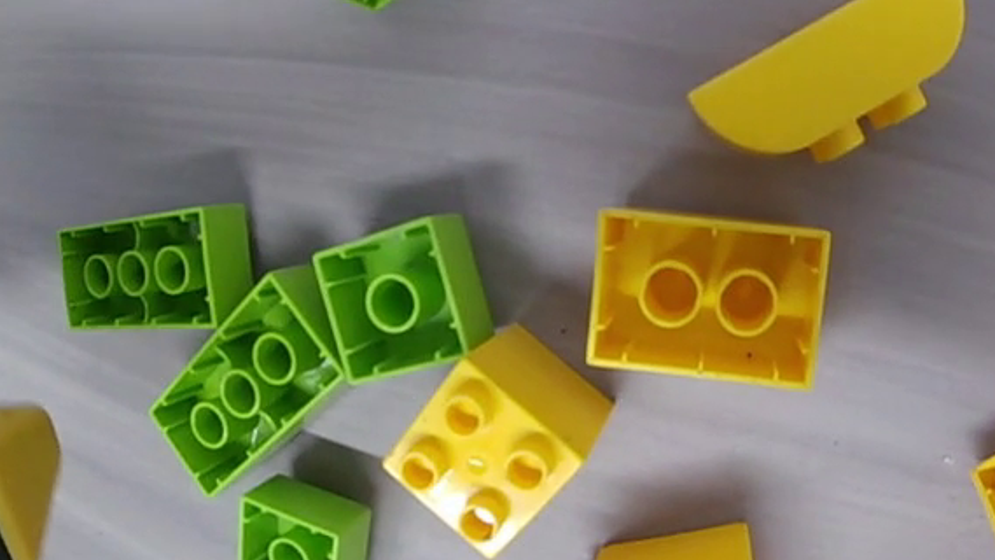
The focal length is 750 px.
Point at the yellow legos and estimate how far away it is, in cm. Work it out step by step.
Location: (709, 293)
Opposite edges: (699, 377), (716, 218)
Size in pixels = √((716 - 699)² + (377 - 218)²) = 160 px
Real size ≈ 3.2 cm
Distance from the camera = focal length × real size / size in pixels = 750 × 3.2 / 160 = 15.0 cm
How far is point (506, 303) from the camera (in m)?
0.179
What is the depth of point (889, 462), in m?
0.149
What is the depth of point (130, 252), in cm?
19.4
